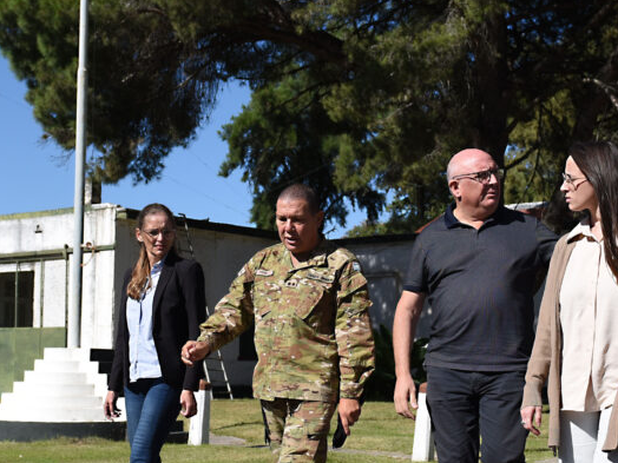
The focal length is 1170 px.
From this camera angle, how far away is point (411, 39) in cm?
1857

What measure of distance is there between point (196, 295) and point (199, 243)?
19378 mm

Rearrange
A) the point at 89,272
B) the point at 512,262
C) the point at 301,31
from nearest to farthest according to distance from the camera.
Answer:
the point at 512,262 < the point at 301,31 < the point at 89,272

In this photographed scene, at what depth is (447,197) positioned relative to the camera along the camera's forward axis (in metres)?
25.2

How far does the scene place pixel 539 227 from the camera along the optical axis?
5.36 metres

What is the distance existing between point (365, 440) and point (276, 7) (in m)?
9.45

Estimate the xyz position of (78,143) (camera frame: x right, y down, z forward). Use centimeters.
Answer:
(-335, -130, 1763)

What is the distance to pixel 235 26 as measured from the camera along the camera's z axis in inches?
824

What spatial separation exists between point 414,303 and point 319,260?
560 mm

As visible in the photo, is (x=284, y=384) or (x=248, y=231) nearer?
(x=284, y=384)

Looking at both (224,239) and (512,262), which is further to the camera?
(224,239)

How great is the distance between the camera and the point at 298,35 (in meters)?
21.4

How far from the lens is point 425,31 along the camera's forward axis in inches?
734

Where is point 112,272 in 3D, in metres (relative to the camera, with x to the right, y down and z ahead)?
(-3.87, 0.81, 23.92)

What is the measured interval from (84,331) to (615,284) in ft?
68.3

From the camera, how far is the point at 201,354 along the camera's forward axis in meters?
5.72

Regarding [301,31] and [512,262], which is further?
[301,31]

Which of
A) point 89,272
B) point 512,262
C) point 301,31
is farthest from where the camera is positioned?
point 89,272

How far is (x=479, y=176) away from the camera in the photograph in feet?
17.2

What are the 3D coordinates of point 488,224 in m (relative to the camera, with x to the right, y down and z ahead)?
(0.82, -0.03, 5.31)

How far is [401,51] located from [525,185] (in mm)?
11498

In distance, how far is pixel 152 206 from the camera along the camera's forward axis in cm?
631

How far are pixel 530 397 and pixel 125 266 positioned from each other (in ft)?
66.6
